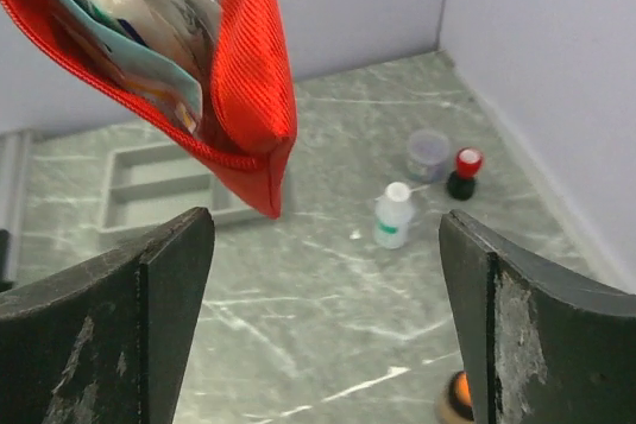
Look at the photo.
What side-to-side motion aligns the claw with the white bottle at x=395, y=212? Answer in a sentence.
It comes to 6.3 centimetres to the right.

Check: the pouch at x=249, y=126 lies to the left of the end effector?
Yes

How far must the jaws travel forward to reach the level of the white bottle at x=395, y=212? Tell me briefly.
Estimated 22.5 centimetres.

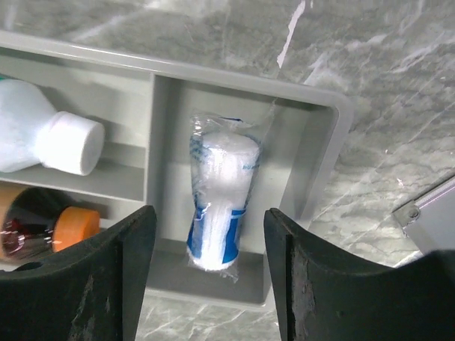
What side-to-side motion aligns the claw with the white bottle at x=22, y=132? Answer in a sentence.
It comes to 8.8 centimetres to the left.

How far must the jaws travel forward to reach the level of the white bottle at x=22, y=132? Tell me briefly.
Estimated 1.8 centimetres.

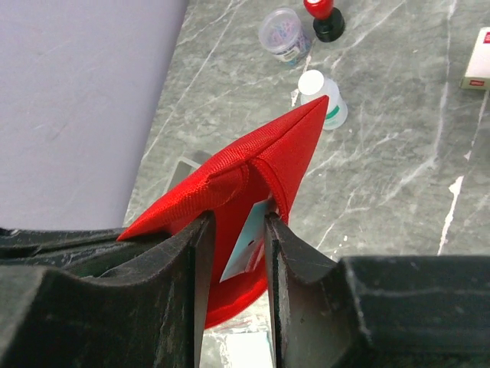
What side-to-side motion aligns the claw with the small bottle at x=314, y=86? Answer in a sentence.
It comes to 7.1 centimetres to the right.

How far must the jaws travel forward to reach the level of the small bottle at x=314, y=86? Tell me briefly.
Estimated 20.3 centimetres.

